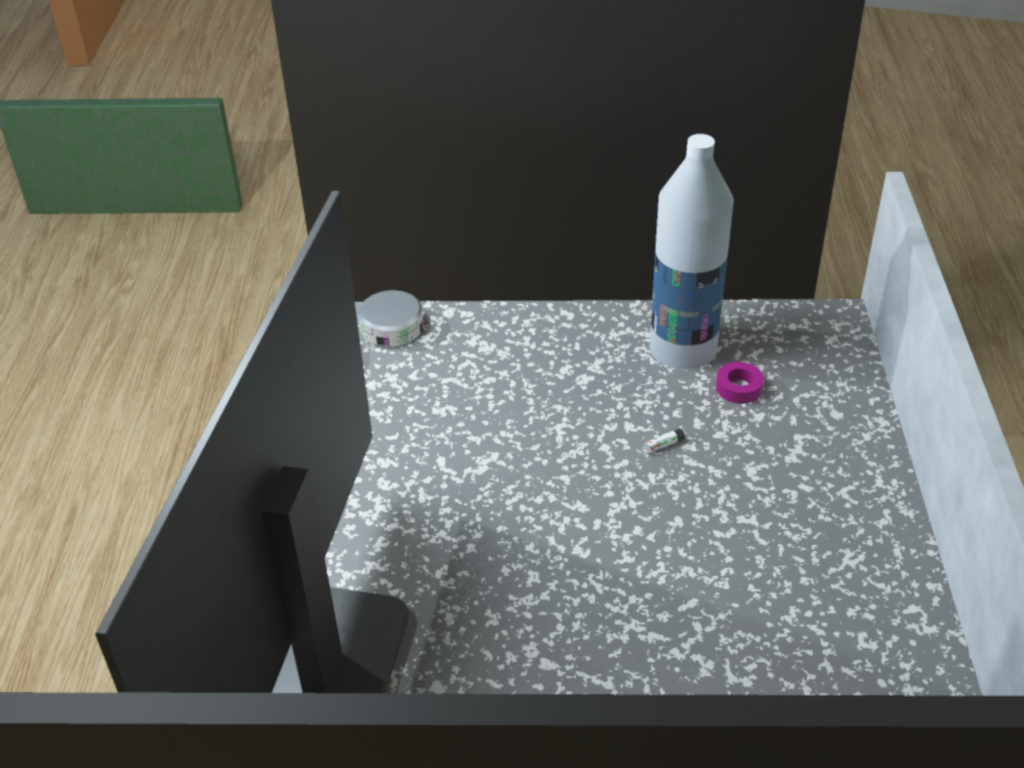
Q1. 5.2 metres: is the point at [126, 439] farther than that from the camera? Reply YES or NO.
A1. NO.

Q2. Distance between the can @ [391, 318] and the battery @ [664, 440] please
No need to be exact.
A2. About 0.4 metres.

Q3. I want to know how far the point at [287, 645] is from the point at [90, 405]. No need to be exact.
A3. About 1.6 metres.

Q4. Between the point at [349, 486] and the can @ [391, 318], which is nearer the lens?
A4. The point at [349, 486].

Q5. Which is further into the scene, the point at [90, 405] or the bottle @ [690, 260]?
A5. The point at [90, 405].

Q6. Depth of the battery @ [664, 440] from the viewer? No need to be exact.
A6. About 1.5 metres.

